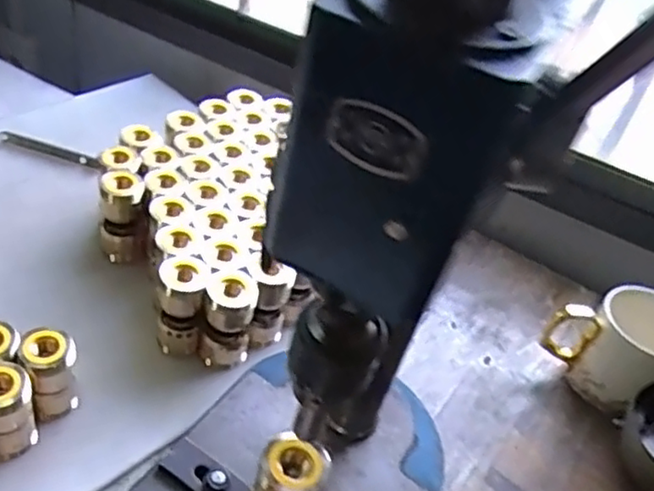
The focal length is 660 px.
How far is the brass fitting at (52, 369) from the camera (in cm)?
52.5
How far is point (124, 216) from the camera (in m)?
0.65
